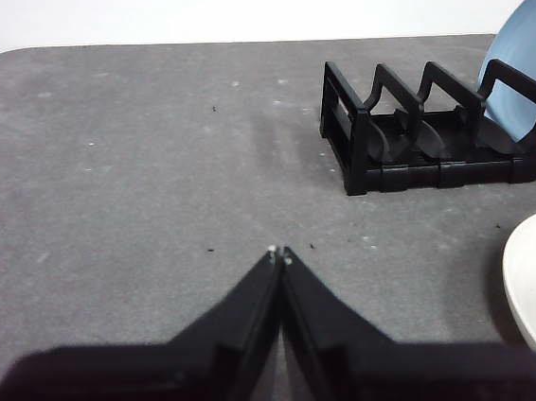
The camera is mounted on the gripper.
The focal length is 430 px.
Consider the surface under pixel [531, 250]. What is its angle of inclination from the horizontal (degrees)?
38
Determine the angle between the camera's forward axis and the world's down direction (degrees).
54
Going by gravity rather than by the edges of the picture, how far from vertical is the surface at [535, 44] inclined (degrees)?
31
